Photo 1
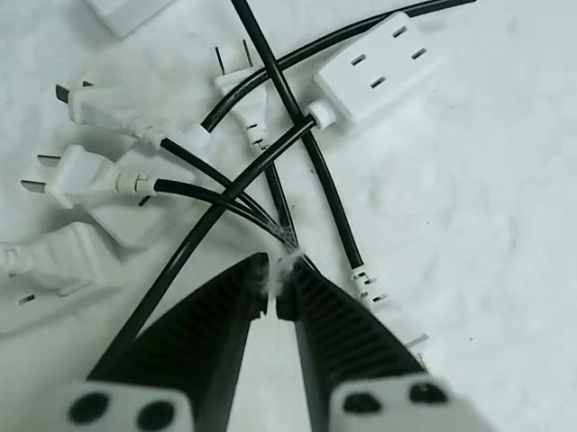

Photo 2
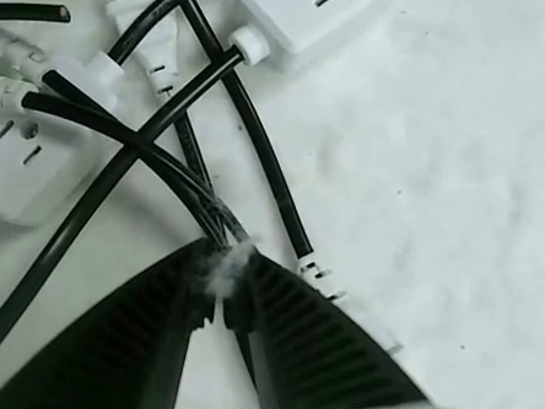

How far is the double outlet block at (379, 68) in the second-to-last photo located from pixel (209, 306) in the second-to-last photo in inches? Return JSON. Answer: {"result_in": 4.5}
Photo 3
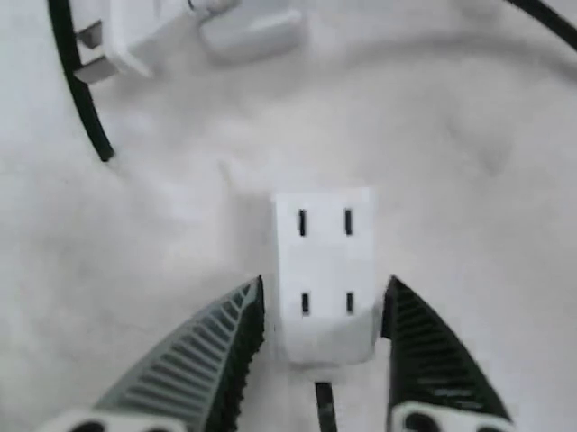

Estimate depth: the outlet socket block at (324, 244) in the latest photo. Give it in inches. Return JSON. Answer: {"result_in": 4.5}
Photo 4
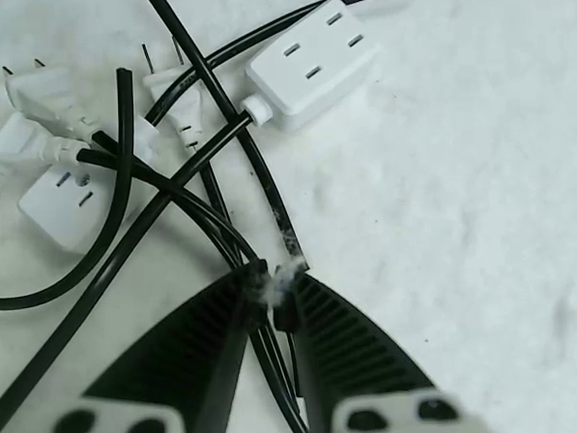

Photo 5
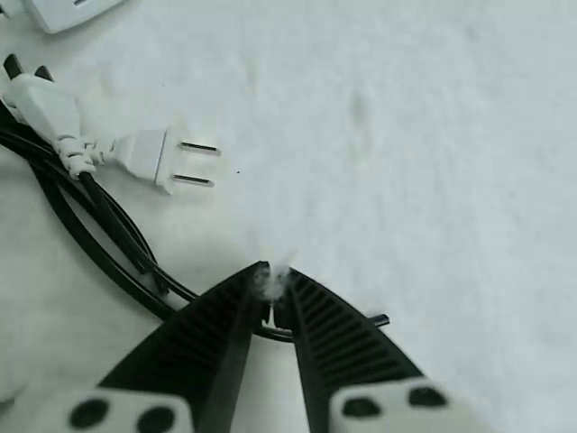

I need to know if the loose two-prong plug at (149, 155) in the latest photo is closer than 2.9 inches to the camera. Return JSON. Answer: {"result": false}
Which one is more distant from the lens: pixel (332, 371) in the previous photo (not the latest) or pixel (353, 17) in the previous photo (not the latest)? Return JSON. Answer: {"result": "pixel (353, 17) in the previous photo (not the latest)"}
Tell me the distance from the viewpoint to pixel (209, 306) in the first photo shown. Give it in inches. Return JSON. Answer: {"result_in": 4.3}
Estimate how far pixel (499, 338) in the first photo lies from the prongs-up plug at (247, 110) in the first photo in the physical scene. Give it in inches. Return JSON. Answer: {"result_in": 5.5}
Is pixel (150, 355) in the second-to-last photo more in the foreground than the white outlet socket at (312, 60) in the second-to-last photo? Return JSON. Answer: {"result": true}
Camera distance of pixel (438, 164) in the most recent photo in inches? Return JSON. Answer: {"result_in": 6.1}
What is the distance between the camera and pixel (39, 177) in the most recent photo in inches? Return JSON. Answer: {"result_in": 6.2}
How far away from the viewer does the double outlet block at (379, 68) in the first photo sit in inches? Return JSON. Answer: {"result_in": 6.4}
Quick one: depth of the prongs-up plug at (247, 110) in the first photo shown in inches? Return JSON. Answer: {"result_in": 7.1}
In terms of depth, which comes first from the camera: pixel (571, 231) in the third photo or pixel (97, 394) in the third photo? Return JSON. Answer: {"result": "pixel (571, 231) in the third photo"}
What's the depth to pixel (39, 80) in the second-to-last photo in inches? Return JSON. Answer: {"result_in": 6.7}
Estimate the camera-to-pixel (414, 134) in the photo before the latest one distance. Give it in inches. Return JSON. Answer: {"result_in": 7.2}
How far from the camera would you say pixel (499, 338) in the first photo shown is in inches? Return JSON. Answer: {"result_in": 6.5}
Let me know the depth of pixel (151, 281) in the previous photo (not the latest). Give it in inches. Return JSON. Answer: {"result_in": 7.0}
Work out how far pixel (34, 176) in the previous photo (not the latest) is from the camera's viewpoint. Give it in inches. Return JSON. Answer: {"result_in": 7.3}
